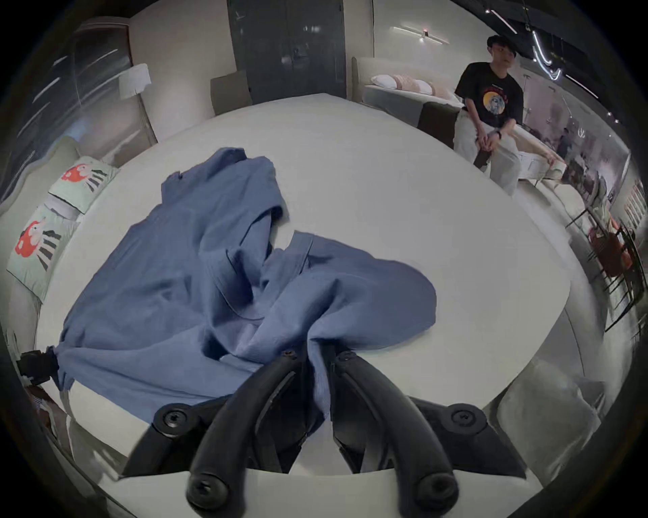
Of the pair the point at (x=189, y=205) and the point at (x=331, y=131), the one farther out is the point at (x=331, y=131).
By my estimate, the point at (x=367, y=219) is 21cm from the camera.
Along the camera's viewing axis, the point at (x=488, y=312) is 14cm out.
The point at (x=362, y=185) appears at a camera distance of 25cm.
The range from the camera to the point at (x=199, y=172) is 27cm.
From the viewpoint of this photo, the point at (x=439, y=190) is 24cm away.
